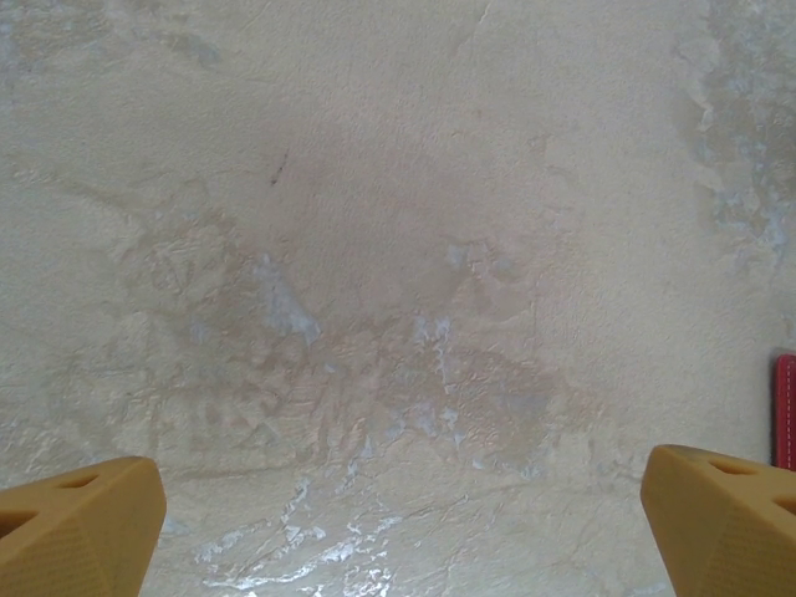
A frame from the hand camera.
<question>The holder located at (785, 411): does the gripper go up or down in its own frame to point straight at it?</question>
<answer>Move the gripper down.</answer>
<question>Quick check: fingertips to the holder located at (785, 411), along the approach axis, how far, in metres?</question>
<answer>It's 0.097 metres.</answer>
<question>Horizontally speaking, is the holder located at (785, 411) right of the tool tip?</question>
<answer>Yes.</answer>
